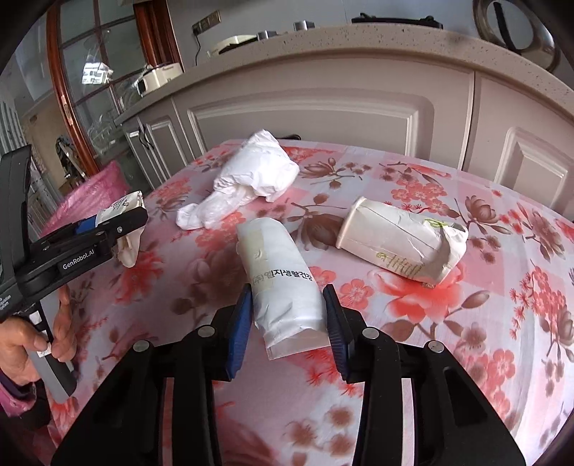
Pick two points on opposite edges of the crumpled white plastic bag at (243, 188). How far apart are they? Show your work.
Actual span ≈ 12.2 cm
Edges: (205, 228), (282, 148)
Span in pixels = sqrt((282 - 205)^2 + (228 - 148)^2) = 111 px
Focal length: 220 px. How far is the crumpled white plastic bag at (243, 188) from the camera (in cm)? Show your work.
Distance = focal length * actual span / span in pixels = 220 * 12.2 / 111 = 24.2 cm
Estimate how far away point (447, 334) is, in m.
0.11
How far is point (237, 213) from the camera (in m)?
0.25
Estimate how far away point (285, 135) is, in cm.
42.5
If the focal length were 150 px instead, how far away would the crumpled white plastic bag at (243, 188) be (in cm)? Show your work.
Distance = focal length * actual span / span in pixels = 150 * 12.2 / 111 = 16.5 cm
